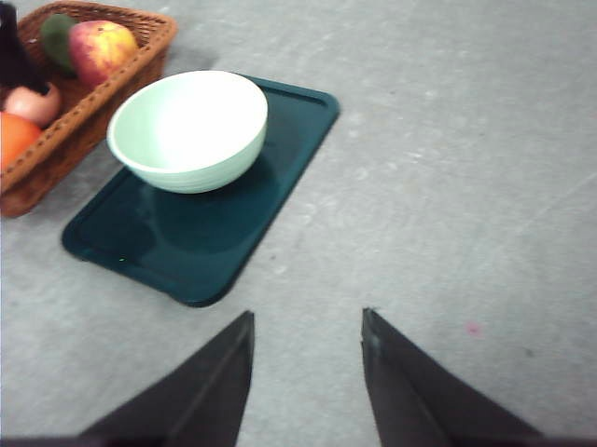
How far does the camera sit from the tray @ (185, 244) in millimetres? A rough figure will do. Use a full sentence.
From where the picture was taken, the tray @ (185, 244) is about 354mm away.
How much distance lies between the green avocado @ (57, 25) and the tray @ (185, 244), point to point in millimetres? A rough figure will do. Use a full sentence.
Measured in 3D, the distance from the green avocado @ (57, 25) to the tray @ (185, 244) is 317mm.
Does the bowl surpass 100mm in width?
Yes
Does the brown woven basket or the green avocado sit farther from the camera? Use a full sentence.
From the camera's viewpoint, the farther of the brown woven basket and the green avocado is the green avocado.
